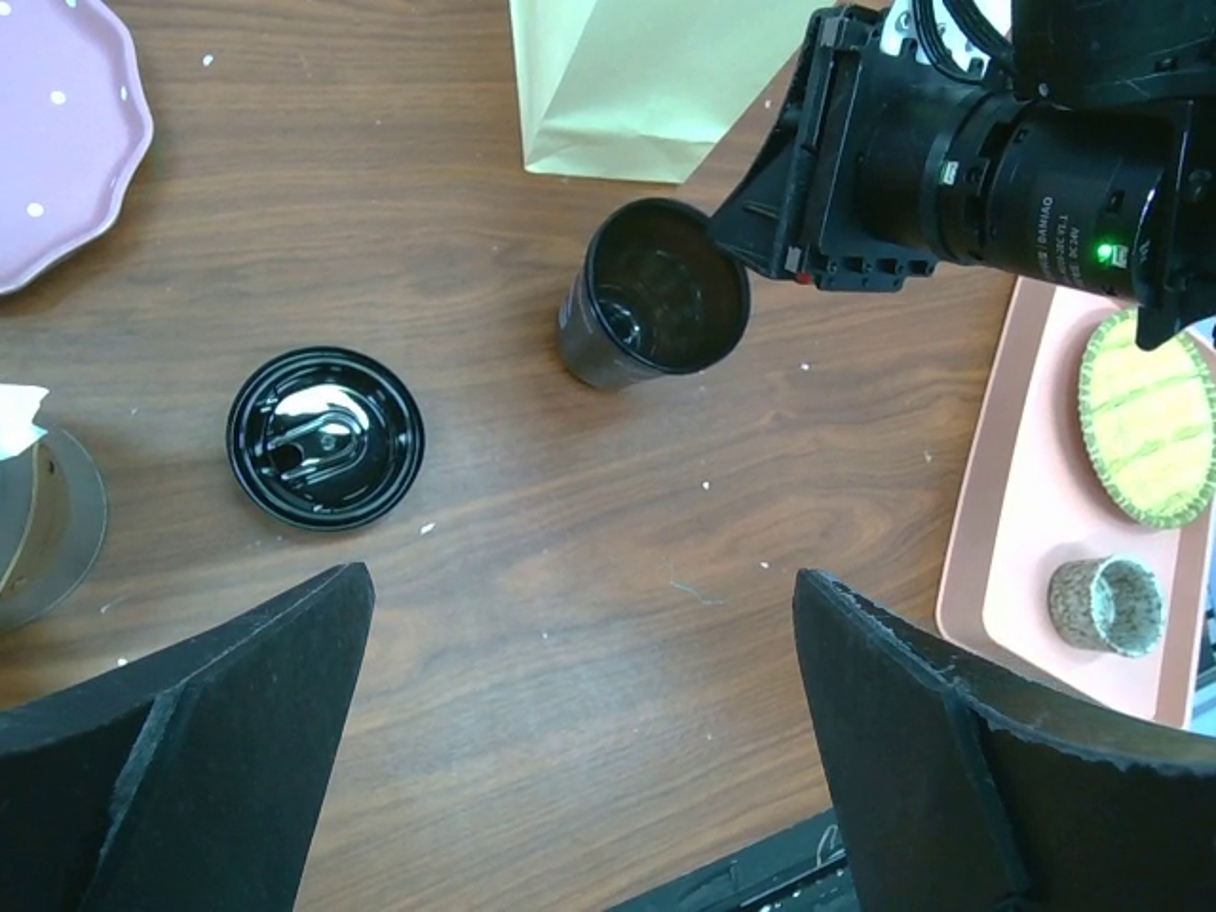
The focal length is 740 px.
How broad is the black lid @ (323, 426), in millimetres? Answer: approximately 89 millimetres
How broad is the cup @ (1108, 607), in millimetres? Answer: approximately 83 millimetres
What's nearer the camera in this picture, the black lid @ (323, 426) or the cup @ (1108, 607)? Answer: the black lid
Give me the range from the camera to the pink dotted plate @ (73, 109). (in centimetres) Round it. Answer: approximately 35 centimetres
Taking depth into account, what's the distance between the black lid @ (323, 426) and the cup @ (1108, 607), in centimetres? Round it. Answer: approximately 57 centimetres
